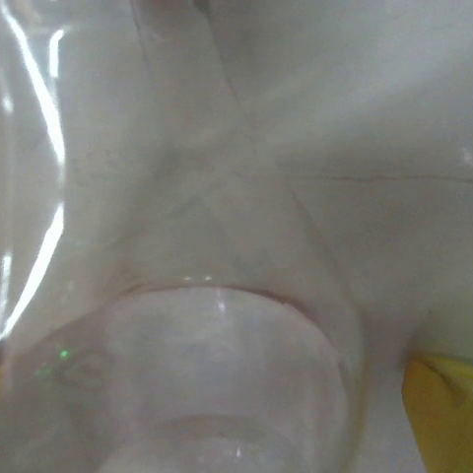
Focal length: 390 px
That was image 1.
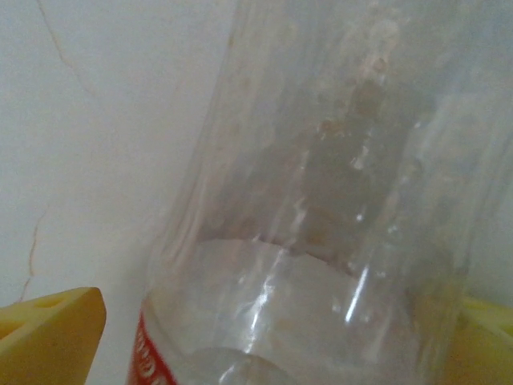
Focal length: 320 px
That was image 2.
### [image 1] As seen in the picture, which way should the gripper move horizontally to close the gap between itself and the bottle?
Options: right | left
left

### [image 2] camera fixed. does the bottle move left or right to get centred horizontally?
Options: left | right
left

